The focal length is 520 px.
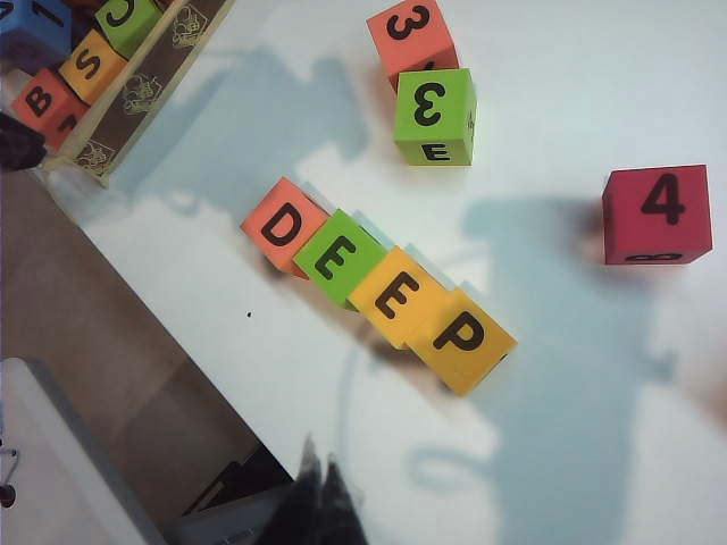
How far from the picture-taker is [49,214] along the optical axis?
154.3 cm

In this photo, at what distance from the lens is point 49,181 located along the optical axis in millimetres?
521

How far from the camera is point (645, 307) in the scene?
344 mm

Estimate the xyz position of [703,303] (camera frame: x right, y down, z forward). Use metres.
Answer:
(0.215, 0.021, 0.334)

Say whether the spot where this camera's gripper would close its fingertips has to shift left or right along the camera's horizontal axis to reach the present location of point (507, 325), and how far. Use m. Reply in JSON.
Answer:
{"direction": "right", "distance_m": 0.107}

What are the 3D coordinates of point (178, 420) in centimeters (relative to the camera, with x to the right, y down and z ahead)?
(-48.1, 37.8, 130.5)

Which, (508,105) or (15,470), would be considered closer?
(508,105)

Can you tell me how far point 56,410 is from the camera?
0.48 metres

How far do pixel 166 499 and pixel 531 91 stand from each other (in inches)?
51.08

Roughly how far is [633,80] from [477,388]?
0.806ft

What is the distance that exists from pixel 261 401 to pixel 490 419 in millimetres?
179

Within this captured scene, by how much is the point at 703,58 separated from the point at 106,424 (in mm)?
1482

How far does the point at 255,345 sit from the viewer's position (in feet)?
1.39

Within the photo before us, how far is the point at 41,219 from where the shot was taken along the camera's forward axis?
1.55m

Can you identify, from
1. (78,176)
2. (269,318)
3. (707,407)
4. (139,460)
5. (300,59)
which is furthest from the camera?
(139,460)

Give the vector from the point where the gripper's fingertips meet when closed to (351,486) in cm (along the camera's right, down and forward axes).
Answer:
(-0.5, 12.2, 28.7)

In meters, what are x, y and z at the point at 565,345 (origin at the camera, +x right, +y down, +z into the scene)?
(0.134, 0.051, 0.355)

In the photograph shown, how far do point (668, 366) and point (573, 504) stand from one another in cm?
10.9

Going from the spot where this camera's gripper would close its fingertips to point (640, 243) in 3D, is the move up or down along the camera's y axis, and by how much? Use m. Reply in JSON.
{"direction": "up", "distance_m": 0.053}

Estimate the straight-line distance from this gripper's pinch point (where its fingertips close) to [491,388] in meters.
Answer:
0.29

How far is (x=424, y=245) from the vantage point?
1.297 feet

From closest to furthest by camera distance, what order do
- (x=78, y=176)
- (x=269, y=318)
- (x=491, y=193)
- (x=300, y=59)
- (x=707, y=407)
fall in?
(x=707, y=407), (x=491, y=193), (x=269, y=318), (x=300, y=59), (x=78, y=176)

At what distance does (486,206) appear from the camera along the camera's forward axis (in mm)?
386

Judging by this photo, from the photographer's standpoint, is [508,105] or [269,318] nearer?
[508,105]

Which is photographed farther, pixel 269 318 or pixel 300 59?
pixel 300 59

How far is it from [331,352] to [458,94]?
0.21m

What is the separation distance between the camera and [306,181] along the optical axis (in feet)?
1.42
